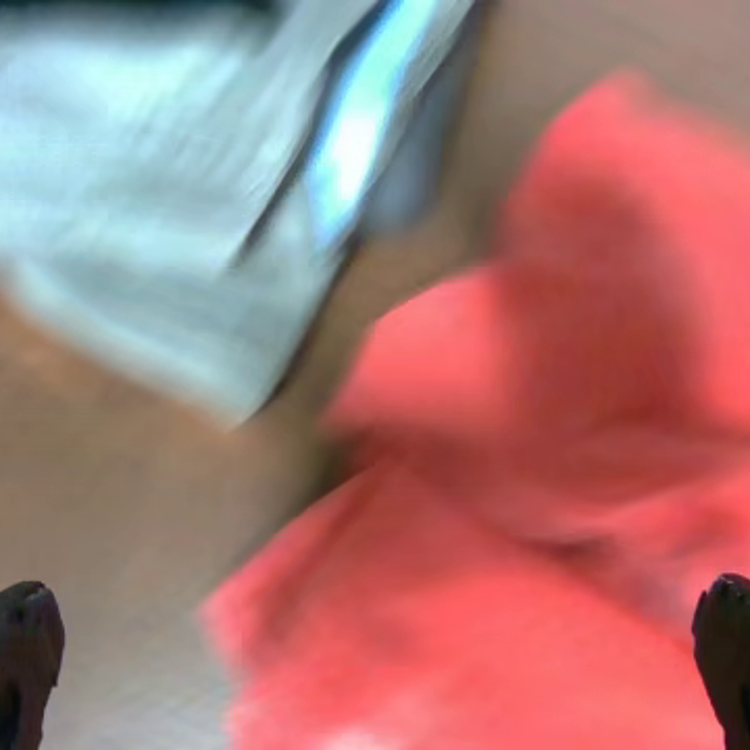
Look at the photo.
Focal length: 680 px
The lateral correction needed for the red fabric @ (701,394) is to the right.
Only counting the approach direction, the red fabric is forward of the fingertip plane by 13.8 cm.
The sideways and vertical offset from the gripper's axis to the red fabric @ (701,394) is 11.2 cm right and 3.7 cm down.
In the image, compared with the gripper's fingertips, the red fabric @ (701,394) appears higher.
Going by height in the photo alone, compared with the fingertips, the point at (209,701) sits lower.
